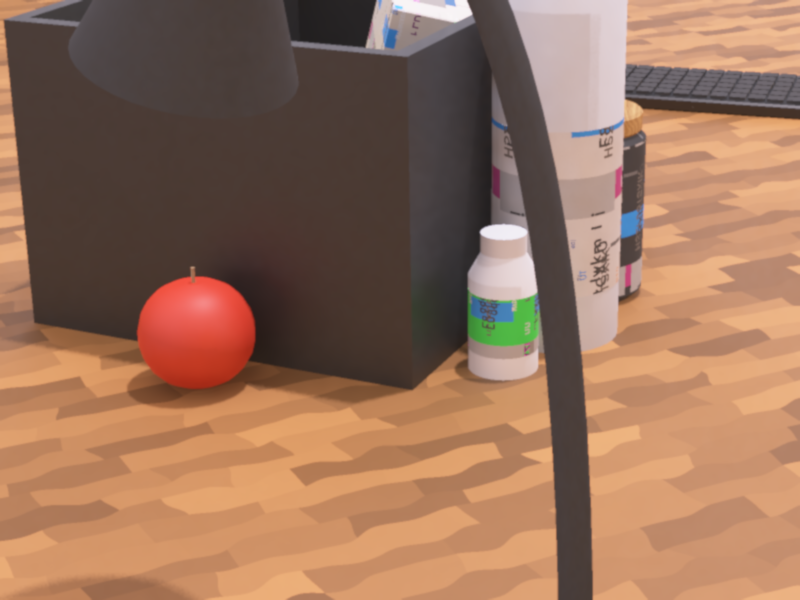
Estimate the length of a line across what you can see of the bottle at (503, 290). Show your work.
Real size: about 10.1 cm
Edges: (503, 225), (503, 379)
Size in pixels = 379 - 225 = 154 px
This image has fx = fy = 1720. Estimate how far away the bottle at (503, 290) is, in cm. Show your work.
Distance = focal length * real size / size in pixels = 1720 * 10.1 / 154 = 112.8 cm
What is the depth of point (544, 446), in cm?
103.3
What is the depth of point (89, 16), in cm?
77.4
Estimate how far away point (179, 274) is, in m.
1.162
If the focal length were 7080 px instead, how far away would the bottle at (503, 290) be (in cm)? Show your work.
Distance = focal length * real size / size in pixels = 7080 * 10.1 / 154 = 464.3 cm
